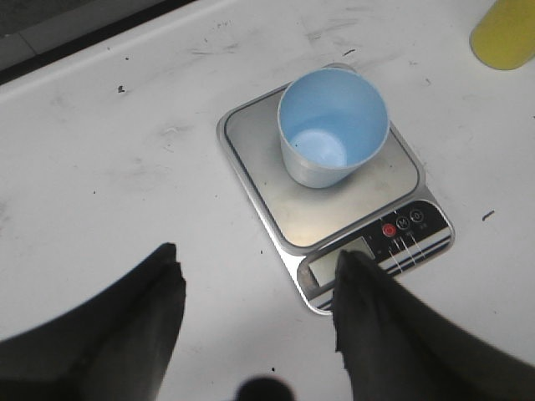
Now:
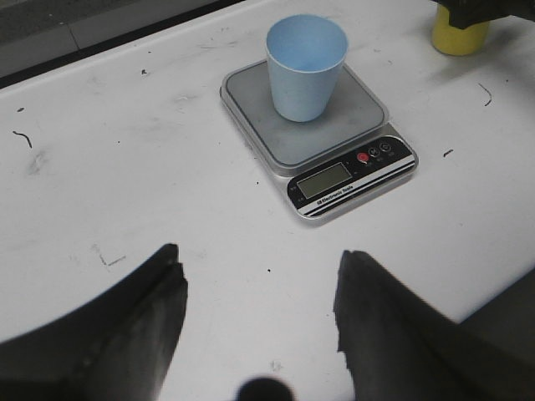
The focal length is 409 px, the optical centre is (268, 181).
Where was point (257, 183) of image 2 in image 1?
[260, 252]
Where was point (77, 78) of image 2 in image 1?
[37, 96]
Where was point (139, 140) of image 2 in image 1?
[118, 191]
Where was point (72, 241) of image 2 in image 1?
hidden
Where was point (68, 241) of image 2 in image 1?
hidden
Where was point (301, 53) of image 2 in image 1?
[322, 107]
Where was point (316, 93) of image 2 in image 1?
[340, 174]
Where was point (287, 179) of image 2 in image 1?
[298, 259]
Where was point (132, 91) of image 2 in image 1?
[107, 118]
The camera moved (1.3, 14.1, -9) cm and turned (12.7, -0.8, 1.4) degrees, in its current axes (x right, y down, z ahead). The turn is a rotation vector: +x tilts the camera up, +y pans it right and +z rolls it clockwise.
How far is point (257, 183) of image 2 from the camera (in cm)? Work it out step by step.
In image 1: (260, 252)
Lens distortion: small
Without the rotation = (260, 252) rotated by (-12.7, 0.8, -1.4) degrees = (268, 351)
Parallax in y = 351 − 183 = 168 px
Pixels from centre = 351 − 181 = 170 px
Depth = (focal length × move down − pixels from centre × move ahead) / parallax = (409 × 14.1 − 170 × (-9)) / 168 = (5766.9 − (-1530)) / 168 = 7296.9 / 168 = 43.4 cm
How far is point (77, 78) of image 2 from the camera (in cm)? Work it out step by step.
In image 1: (37, 96)
Lens distortion: small
Without the rotation = (37, 96) rotated by (-12.7, 0.8, -1.4) degrees = (48, 194)
Parallax in y = 194 − 78 = 116 px
Pixels from centre = 194 − 181 = 13 px
Depth = (focal length × move down − pixels from centre × move ahead) / parallax = (409 × 14.1 − 13 × (-9)) / 116 = (5766.9 − (-117)) / 116 = 5883.9 / 116 = 50.7 cm
